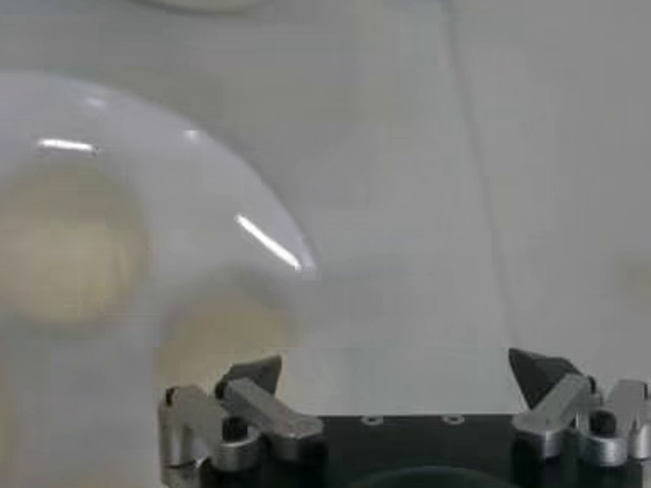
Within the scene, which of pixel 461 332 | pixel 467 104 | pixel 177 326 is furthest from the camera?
pixel 467 104

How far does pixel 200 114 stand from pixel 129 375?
0.577 ft

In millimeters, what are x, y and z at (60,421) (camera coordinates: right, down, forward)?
(-133, 89, 294)

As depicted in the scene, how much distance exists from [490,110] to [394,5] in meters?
0.149

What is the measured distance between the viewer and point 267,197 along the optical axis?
0.373 metres

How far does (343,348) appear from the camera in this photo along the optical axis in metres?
0.410

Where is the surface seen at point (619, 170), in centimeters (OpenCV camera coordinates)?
(26.7, -6.7, 48.2)

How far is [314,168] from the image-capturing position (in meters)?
0.435

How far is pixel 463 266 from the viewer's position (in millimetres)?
514

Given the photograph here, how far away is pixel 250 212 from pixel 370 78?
0.664 feet

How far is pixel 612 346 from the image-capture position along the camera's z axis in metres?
0.488

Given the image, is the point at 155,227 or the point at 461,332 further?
the point at 461,332

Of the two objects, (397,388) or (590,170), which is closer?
(397,388)

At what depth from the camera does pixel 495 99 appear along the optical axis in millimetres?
580

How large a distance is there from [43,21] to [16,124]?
0.080m

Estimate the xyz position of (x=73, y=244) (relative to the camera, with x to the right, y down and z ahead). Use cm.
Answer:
(-13.5, 0.0, 31.4)

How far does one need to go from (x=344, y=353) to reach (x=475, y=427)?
0.257m

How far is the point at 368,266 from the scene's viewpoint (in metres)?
0.444

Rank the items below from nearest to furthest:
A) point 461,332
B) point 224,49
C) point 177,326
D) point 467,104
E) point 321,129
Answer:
1. point 177,326
2. point 224,49
3. point 321,129
4. point 461,332
5. point 467,104

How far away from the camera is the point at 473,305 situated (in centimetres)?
50.9

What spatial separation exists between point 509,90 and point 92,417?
0.482m

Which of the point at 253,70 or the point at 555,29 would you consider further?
the point at 555,29

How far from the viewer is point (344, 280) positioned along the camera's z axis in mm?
427
